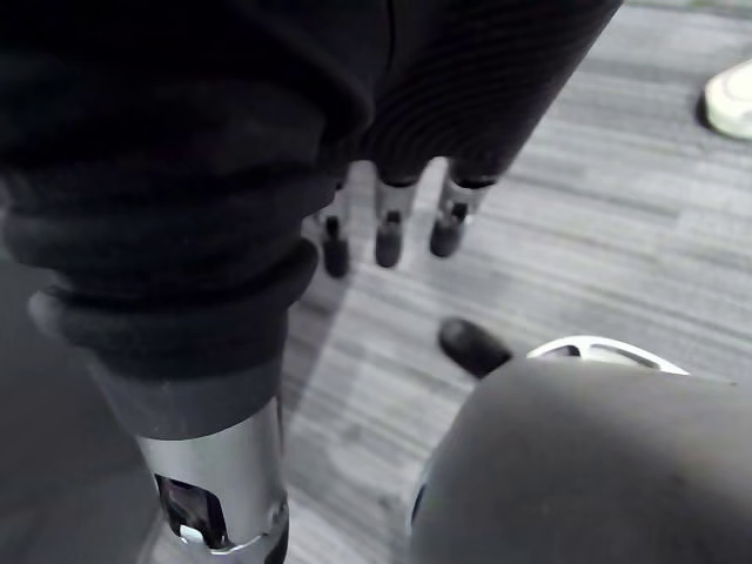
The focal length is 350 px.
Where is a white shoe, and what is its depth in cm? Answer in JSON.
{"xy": [733, 100], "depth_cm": 45.7}
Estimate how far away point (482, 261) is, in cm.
57.4
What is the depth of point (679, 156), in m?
0.507
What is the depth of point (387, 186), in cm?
11.3
